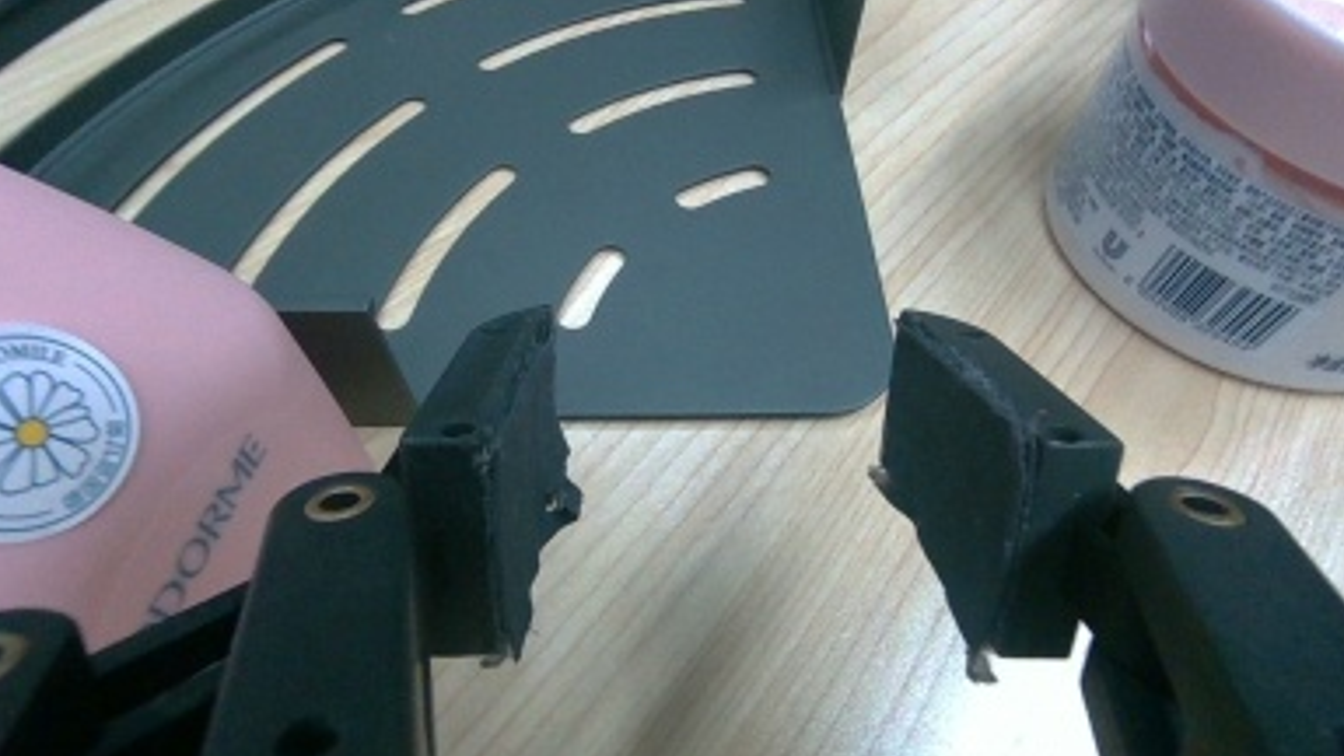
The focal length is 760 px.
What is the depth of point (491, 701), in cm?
12.9
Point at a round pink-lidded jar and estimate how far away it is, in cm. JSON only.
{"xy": [1223, 180], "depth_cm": 13.8}
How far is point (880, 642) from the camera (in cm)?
13.4
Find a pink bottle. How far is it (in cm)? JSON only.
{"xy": [127, 411], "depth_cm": 7.3}
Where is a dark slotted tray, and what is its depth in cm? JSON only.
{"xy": [740, 330], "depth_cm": 16.9}
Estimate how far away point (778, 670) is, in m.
0.131
